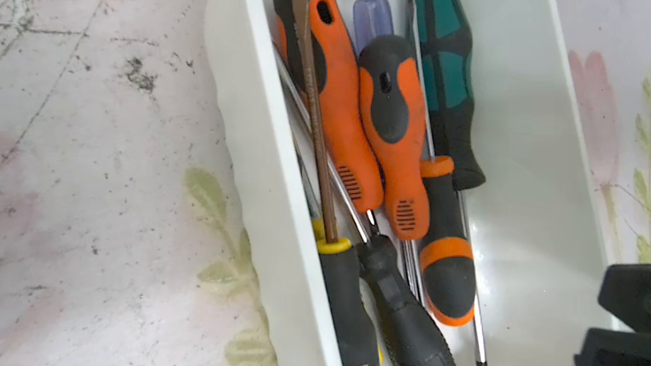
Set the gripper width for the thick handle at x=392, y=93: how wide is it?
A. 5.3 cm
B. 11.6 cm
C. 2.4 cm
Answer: C. 2.4 cm
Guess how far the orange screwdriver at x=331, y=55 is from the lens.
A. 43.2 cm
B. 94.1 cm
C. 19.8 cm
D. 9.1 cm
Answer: C. 19.8 cm
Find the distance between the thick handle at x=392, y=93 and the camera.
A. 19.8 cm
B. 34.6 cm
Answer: A. 19.8 cm
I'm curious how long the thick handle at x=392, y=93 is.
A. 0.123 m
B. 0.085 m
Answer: B. 0.085 m
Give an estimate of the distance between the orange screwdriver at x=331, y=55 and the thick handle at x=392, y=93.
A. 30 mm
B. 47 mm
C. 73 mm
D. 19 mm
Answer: A. 30 mm
